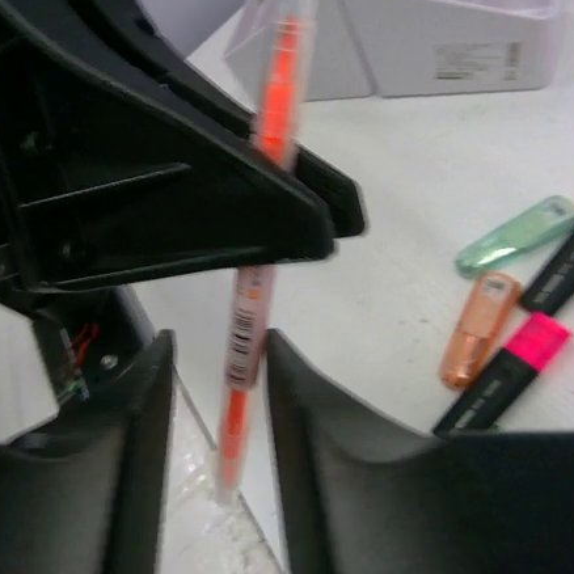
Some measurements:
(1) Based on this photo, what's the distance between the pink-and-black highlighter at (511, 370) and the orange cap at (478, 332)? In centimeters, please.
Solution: 3.2 cm
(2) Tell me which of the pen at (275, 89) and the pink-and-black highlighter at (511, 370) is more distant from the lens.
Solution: the pink-and-black highlighter
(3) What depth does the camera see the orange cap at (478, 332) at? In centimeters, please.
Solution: 34.2 cm
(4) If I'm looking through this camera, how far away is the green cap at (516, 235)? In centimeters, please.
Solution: 35.9 cm
